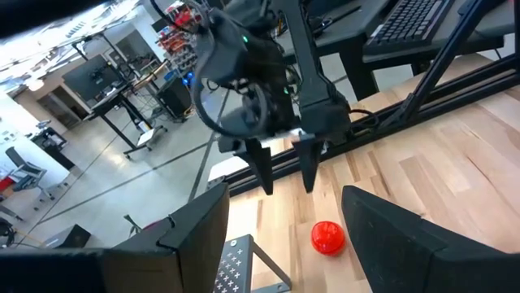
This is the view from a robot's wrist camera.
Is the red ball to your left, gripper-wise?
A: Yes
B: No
B
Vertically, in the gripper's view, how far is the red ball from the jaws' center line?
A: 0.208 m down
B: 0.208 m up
A
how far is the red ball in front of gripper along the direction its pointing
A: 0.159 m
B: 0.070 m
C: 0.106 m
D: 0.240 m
D
